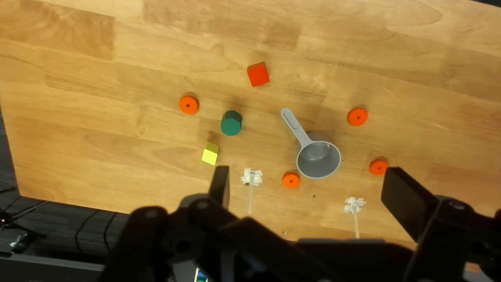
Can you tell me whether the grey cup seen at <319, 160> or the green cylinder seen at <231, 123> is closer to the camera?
The green cylinder
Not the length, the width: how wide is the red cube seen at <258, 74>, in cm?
3.5 centimeters
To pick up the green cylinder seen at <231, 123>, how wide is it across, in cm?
3.8 centimeters
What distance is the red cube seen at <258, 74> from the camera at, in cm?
50.4 centimeters
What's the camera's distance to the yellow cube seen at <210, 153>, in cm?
57.6 centimeters
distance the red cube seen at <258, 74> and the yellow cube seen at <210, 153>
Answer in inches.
7.2 inches
